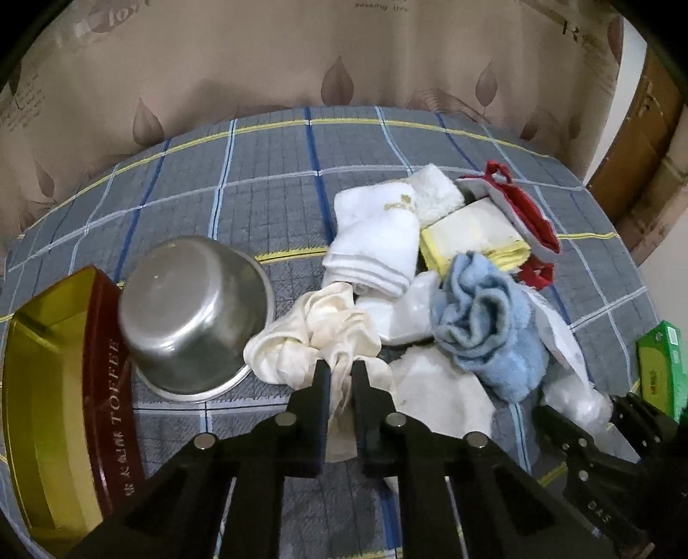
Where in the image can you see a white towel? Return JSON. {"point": [374, 240]}
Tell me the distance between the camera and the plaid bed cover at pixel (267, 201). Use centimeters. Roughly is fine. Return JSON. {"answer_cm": 23}
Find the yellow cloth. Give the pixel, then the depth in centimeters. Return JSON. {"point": [473, 237], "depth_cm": 17}
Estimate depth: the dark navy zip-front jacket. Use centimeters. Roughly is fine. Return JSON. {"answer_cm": null}
